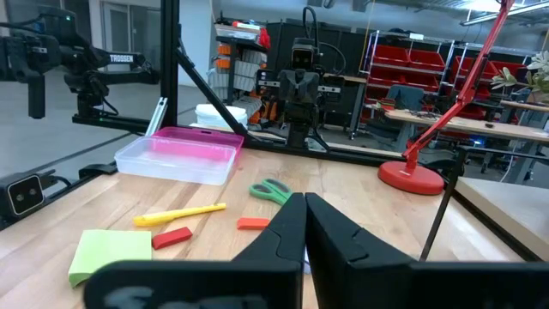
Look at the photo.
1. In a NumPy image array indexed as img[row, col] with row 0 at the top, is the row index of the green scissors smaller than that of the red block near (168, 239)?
yes
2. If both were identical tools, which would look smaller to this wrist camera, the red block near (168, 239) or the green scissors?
the green scissors
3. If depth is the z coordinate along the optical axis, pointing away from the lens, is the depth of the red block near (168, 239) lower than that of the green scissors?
yes
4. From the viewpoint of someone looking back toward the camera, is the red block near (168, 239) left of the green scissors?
no
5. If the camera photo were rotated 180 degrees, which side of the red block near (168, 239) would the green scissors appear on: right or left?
left
